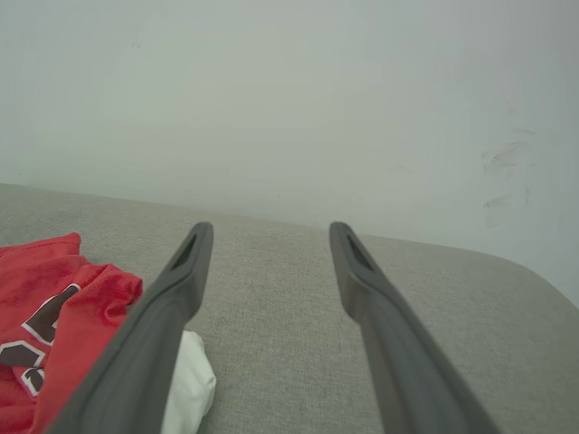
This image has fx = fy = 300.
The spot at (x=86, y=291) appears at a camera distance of 19.6 cm.
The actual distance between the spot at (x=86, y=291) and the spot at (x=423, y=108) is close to 58.7 cm.
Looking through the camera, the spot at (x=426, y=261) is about 41.1 cm away.
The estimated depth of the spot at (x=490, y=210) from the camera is 62.5 cm.
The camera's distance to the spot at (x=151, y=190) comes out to 66.8 cm.
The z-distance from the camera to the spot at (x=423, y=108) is 55.4 cm.
